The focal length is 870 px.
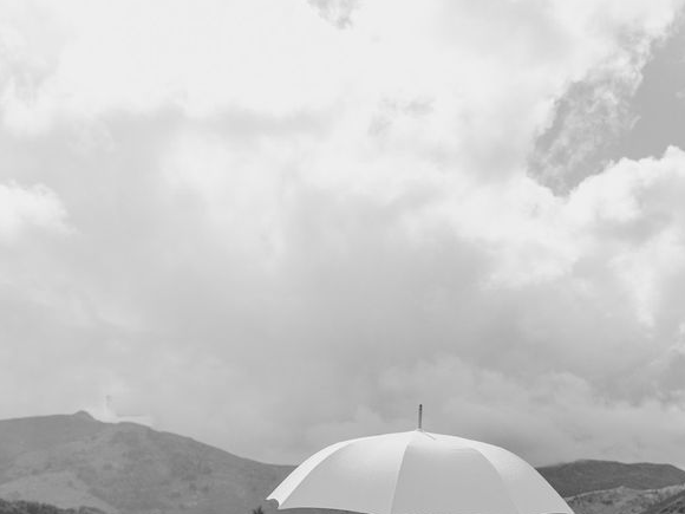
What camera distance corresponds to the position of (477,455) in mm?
13964

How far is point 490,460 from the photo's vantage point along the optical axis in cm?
1404

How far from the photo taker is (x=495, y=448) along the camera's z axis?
1490 cm

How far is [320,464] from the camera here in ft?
45.3

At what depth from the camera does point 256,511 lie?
2222 inches

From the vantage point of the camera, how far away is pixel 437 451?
539 inches
